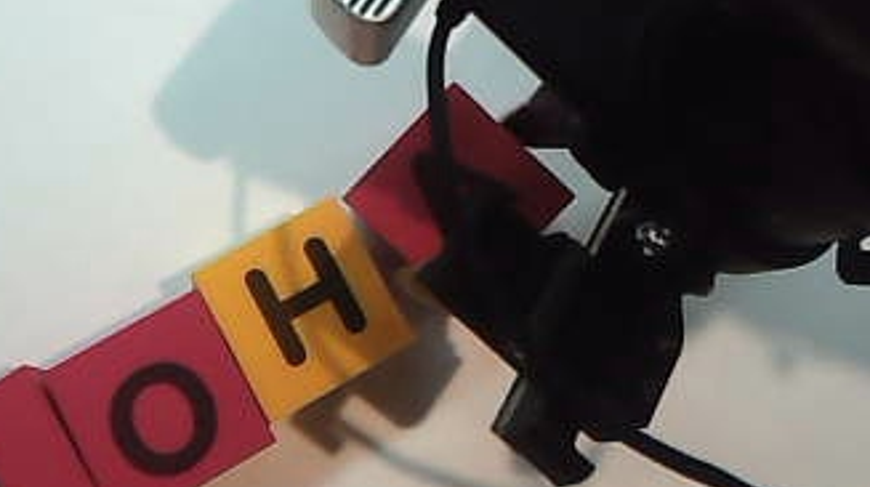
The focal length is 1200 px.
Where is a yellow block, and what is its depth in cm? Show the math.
Pixel: (299, 299)
Endpoints: (265, 235), (345, 382)
Apparent size = sqrt((345 - 265)^2 + (382 - 235)^2) = 167 px
True size ≈ 5.0 cm
Distance = focal length * true size / apparent size = 1200 * 5.0 / 167 = 35.9 cm
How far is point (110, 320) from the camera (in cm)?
40.4
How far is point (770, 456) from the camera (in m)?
0.407
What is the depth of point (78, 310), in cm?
40.4
